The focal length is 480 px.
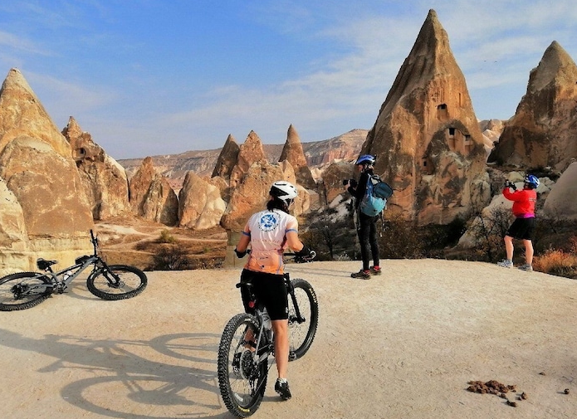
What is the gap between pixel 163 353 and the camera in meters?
4.45

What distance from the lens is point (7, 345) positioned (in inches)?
187

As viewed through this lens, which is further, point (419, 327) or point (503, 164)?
point (503, 164)

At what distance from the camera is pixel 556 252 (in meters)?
10.7

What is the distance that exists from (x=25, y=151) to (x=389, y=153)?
597 inches

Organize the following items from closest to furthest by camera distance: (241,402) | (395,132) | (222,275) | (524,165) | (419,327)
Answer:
(241,402) < (419,327) < (222,275) < (395,132) < (524,165)

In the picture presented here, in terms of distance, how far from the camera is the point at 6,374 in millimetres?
4092

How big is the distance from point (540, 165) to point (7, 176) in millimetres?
24412

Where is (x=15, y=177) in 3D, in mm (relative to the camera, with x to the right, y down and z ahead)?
(-5242, -604, 9204)

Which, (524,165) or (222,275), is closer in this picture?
(222,275)

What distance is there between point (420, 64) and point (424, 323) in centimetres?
1964

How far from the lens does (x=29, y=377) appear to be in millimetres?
4000

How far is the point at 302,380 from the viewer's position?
3.83 metres

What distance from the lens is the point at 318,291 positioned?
6.29m

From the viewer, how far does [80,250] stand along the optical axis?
9364mm

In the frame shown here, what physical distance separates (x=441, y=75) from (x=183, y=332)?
65.2 ft

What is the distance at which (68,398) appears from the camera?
3.60 meters

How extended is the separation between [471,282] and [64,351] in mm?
5180

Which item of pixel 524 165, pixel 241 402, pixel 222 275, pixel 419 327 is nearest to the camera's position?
pixel 241 402

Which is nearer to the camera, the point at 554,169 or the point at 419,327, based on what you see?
the point at 419,327

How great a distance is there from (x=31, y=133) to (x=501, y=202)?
16255mm

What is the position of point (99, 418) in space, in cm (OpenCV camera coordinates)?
(-130, 143, 327)

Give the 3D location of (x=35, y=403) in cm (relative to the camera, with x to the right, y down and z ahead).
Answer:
(-188, 144, 354)
